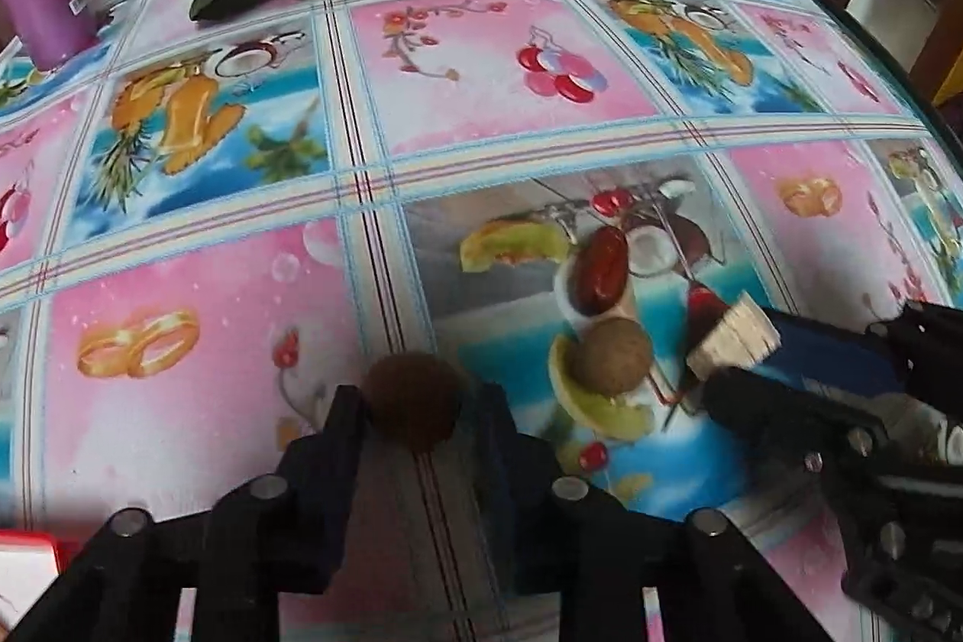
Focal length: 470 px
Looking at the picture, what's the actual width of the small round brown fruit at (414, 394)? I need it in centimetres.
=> roughly 2.5 cm
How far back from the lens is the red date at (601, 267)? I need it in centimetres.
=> roughly 13.1 cm
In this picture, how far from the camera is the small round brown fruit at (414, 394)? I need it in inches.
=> roughly 4.4 in
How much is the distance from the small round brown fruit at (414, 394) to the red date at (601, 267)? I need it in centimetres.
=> roughly 6.6 cm
